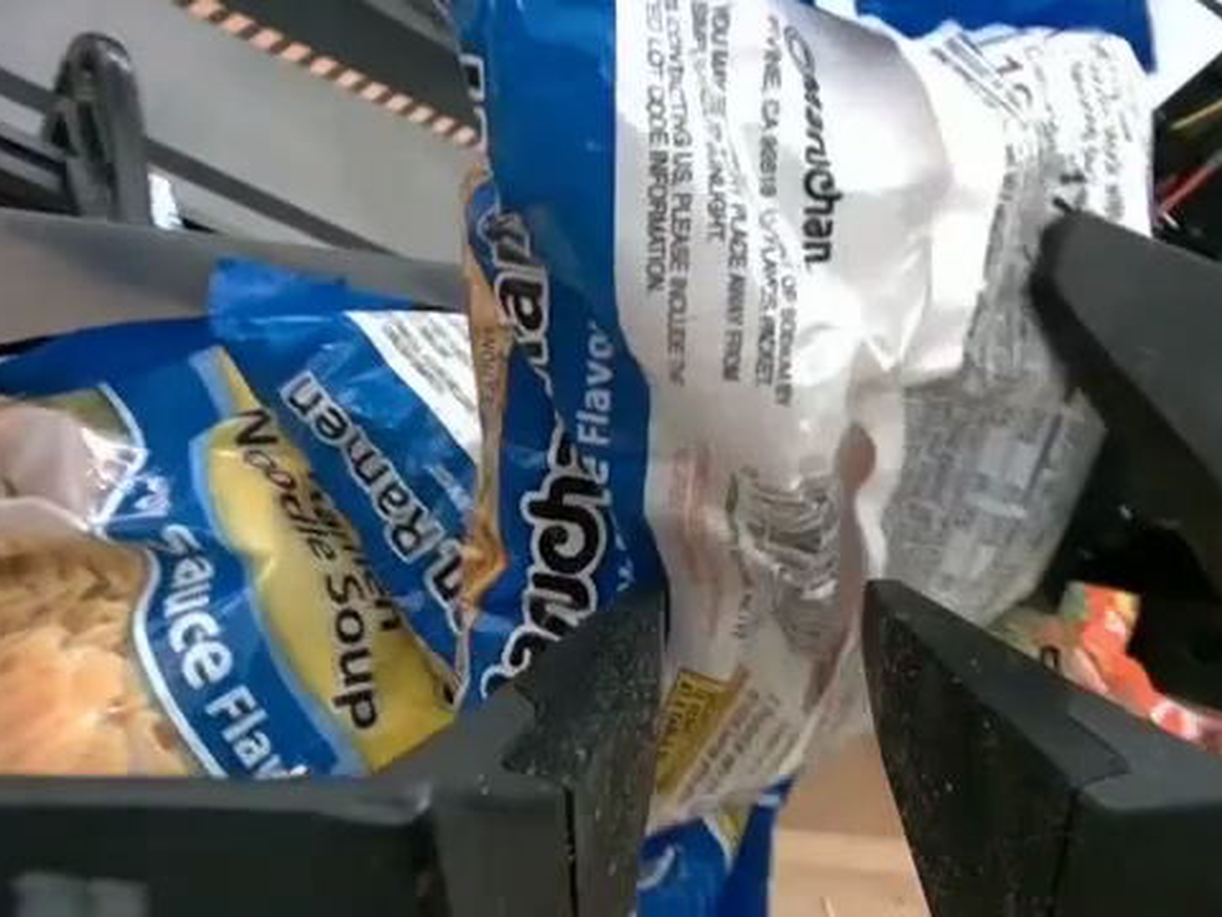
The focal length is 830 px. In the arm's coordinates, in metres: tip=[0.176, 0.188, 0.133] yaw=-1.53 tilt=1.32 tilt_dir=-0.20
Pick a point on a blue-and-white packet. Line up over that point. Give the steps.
Blue-and-white packet: at (805, 383)
Where the gripper would land: (761, 611)
Offset right in the image ~ -0.020 m, ignoring height (the point only appears right of the landing spot because of the viewpoint)
Offset up in the image ~ 0.005 m
Image right, in the arm's axes = (cos(yaw), sin(yaw)) = (cos(-1.53), sin(-1.53)) = (0.041, -0.999)
Image up, in the arm's axes = (-sin(yaw), cos(yaw)) = (0.999, 0.041)
Move = offset right * image right + offset up * image up = -0.020 * (0.041, -0.999) + 0.005 * (0.999, 0.041) = (0.004, 0.020) m
Target = tip + move = (0.176, 0.188) + (0.004, 0.020) = (0.180, 0.208) m
Length of the move = sqrt(0.004**2 + 0.020**2) = 0.02040 m
Already lined up (within 0.02 m)? 0.02040 >= 0.02, so no
